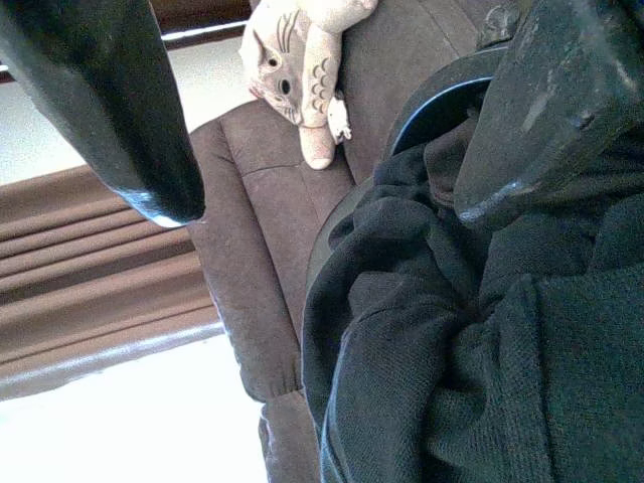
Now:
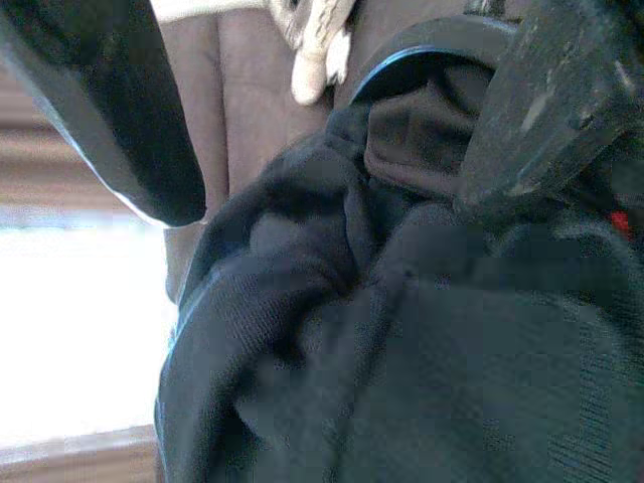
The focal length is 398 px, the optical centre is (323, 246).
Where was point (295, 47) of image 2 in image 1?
[297, 123]
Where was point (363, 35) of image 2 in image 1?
[356, 96]
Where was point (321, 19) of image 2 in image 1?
[314, 90]
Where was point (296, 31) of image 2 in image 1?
[294, 109]
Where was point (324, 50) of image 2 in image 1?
[324, 117]
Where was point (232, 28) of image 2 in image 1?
[236, 125]
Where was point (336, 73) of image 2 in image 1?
[342, 133]
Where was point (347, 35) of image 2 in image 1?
[340, 100]
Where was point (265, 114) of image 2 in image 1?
[287, 190]
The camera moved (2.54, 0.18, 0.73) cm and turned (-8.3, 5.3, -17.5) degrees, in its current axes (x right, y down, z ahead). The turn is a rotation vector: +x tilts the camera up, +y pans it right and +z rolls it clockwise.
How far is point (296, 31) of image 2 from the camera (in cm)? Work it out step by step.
In image 1: (294, 109)
Lens distortion: small
Corrected for the turn = (294, 109) rotated by (8.3, -5.3, 17.5) degrees = (309, 32)
Disparity in x = 309 - 296 = 13 px
Pixels from centre = 309 - 323 = -14 px
Depth = (focal length * move right - pixels from centre * move ahead) / disparity = (398 * 2.54 - (-14) * 0.73) / 13 = (1010.92 - (-10.22)) / 13 = 1021.14 / 13 = 78.5 cm
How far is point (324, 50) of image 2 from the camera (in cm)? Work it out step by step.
In image 1: (324, 117)
Lens distortion: small
Corrected for the turn = (324, 117) rotated by (8.3, -5.3, 17.5) degrees = (337, 52)
Disparity in x = 337 - 324 = 13 px
Pixels from centre = 337 - 323 = 14 px
Depth = (focal length * move right - pixels from centre * move ahead) / disparity = (398 * 2.54 - 14 * 0.73) / 13 = (1010.92 - 10.22) / 13 = 1000.7 / 13 = 77.0 cm
